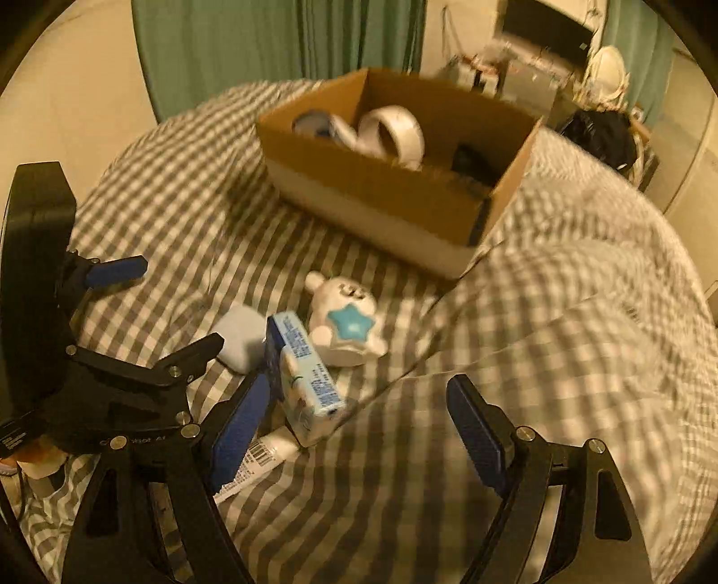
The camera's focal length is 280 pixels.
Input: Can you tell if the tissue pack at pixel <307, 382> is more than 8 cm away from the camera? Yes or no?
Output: yes
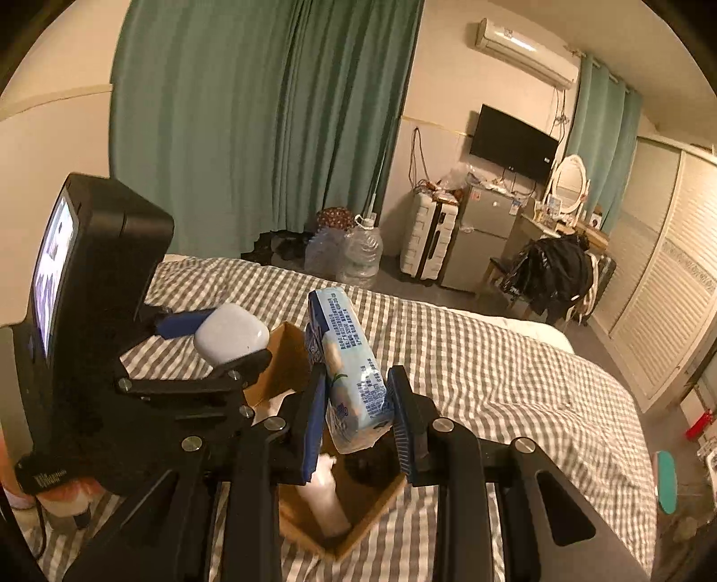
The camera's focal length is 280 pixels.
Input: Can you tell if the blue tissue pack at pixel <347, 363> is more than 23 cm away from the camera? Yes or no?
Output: no
